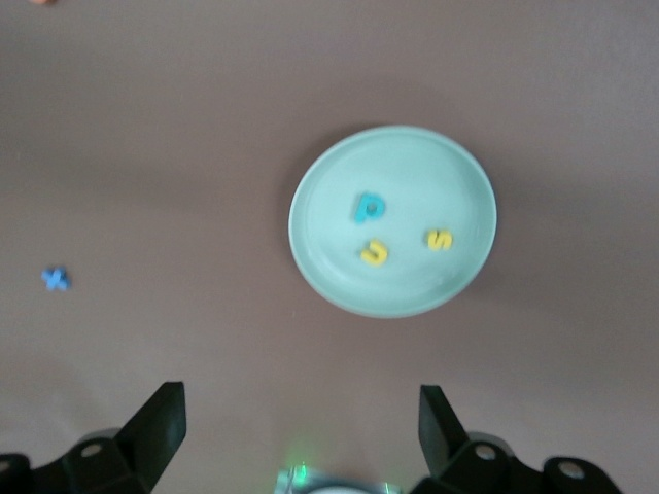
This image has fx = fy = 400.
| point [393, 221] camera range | 40 cm |
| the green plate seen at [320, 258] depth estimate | 42 cm |
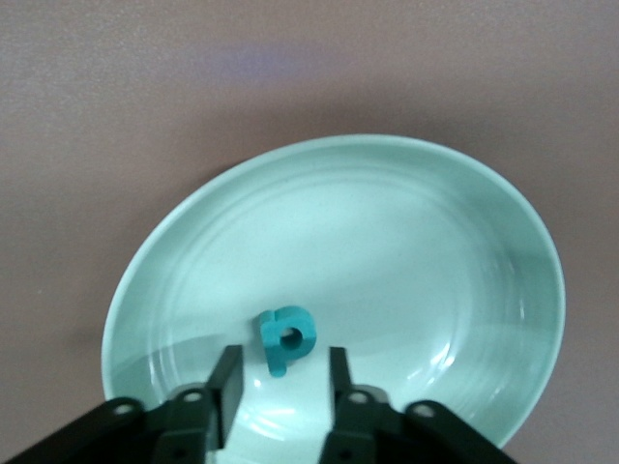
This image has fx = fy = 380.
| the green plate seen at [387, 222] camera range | 16 cm |
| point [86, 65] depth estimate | 13 cm |
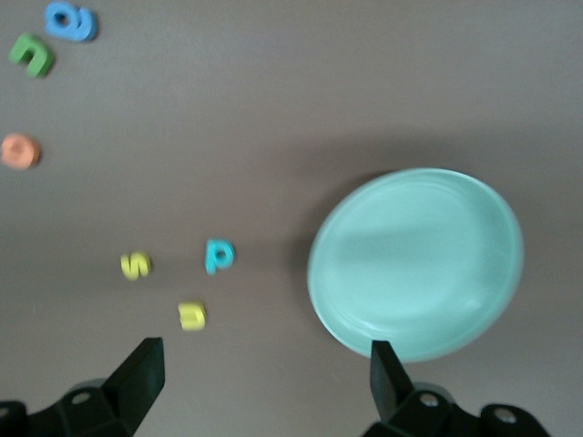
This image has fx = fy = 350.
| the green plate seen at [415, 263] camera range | 35 cm |
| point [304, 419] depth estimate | 42 cm |
